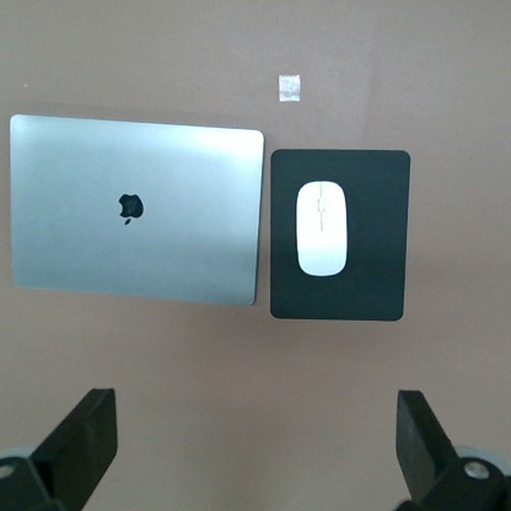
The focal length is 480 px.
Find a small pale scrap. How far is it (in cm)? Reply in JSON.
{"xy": [288, 81], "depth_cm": 54.9}
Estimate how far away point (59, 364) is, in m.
0.61
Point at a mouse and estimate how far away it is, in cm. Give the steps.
Pixel: (321, 198)
Edge pixels: (321, 181), (321, 275)
Span in the image = 275 − 181 = 94 px
Physical span ≈ 11.4 cm
Distance from the camera = focal length × physical span / span in the image = 480 × 11.4 / 94 = 58.2 cm
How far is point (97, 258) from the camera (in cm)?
58.3
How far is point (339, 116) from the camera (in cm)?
55.2
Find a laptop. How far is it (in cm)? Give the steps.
Pixel: (134, 209)
Edge pixels: (11, 201), (258, 217)
Span in the image = √((258 − 11)² + (217 − 201)²) = 248 px
Physical span ≈ 30.6 cm
Distance from the camera = focal length × physical span / span in the image = 480 × 30.6 / 248 = 59.2 cm
